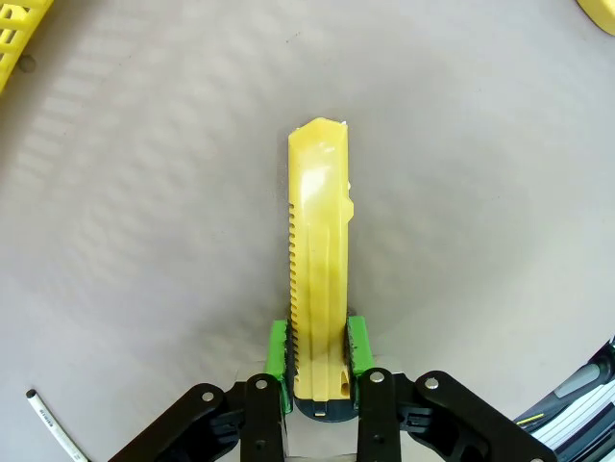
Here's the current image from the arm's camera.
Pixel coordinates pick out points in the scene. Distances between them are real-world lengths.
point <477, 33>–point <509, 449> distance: 0.15 m
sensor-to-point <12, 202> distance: 0.15 m
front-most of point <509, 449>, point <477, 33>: point <509, 449>
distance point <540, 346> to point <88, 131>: 0.26 m
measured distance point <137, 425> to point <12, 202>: 0.17 m
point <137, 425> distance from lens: 0.19 m
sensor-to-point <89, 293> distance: 0.16 m
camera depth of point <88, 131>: 0.13 m
